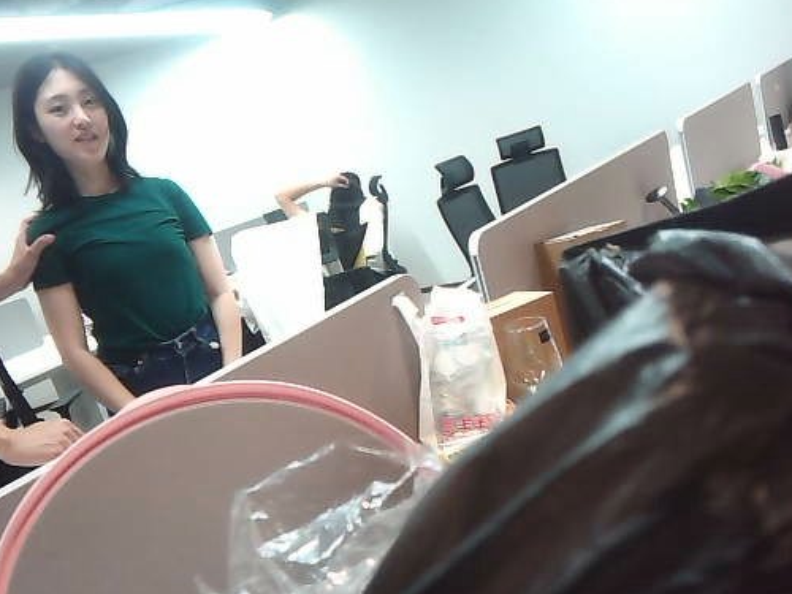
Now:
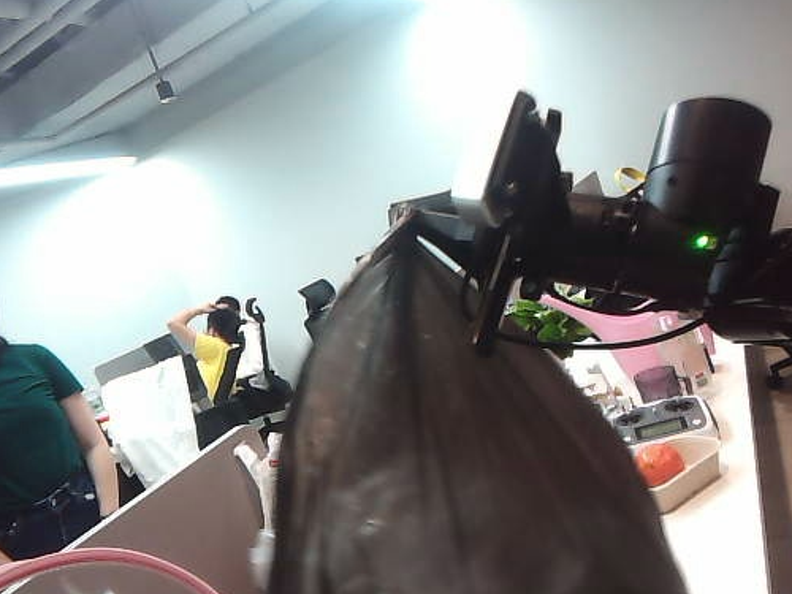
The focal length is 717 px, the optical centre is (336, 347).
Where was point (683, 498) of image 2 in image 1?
out of view
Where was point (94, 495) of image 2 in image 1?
[218, 344]
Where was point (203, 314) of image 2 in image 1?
[323, 188]
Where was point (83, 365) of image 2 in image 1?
hidden
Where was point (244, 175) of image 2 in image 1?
[384, 37]
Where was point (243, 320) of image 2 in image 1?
[365, 198]
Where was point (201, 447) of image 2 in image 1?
[327, 313]
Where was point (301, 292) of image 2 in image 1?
[438, 167]
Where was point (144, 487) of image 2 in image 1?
[266, 345]
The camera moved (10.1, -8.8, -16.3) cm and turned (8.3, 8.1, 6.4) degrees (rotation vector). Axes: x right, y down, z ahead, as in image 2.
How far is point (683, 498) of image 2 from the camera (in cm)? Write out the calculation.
In image 1: out of view, so can't triangulate
Depth by eye ≈ 109.3 cm
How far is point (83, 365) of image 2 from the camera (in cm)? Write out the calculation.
In image 1: hidden, so can't triangulate
Depth by eye ≈ 528.1 cm
